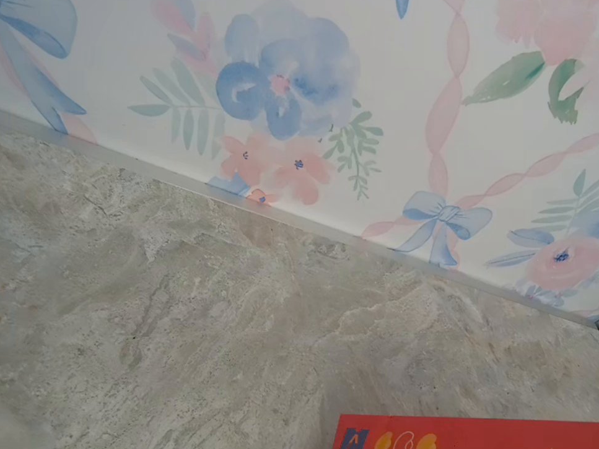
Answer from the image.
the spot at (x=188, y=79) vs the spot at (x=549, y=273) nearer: spot at (x=188, y=79)
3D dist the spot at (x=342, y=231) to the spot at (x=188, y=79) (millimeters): 280
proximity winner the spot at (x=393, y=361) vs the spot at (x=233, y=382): spot at (x=233, y=382)
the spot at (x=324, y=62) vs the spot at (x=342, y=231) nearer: spot at (x=324, y=62)
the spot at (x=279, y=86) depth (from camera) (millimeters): 475
